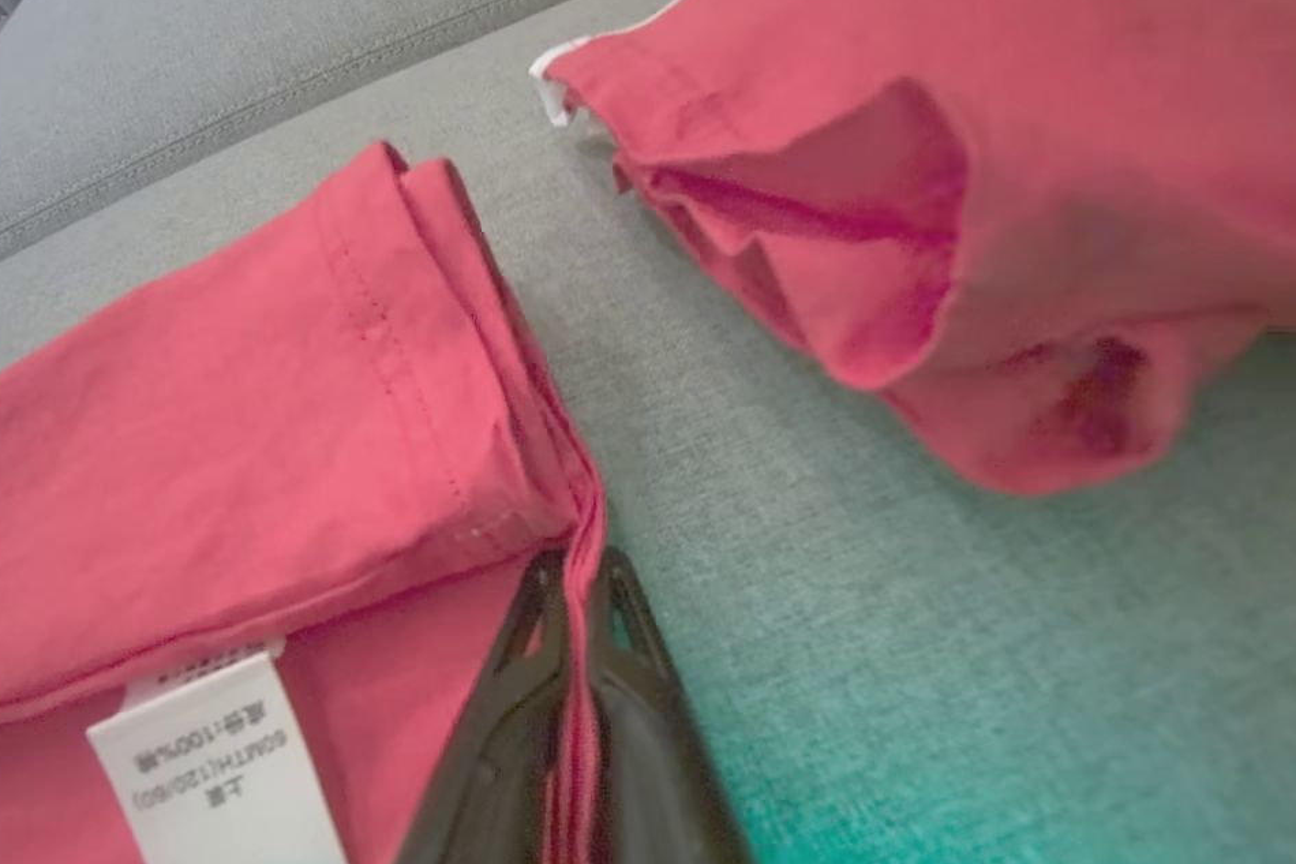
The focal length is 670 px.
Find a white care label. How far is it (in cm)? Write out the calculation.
Pixel: (202, 750)
Endpoints: (135, 837), (312, 764)
Span in the image = sqrt((312 - 135)^2 + (837 - 764)^2) = 191 px
True span: about 2.6 cm
Distance = focal length * true span / span in the image = 670 * 2.6 / 191 = 9.1 cm
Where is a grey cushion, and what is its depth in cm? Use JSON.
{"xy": [148, 63], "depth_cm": 39.5}
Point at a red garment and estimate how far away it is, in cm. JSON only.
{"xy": [1026, 179], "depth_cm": 6.0}
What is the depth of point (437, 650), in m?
0.105
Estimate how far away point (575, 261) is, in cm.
14.7
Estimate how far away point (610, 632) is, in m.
0.087
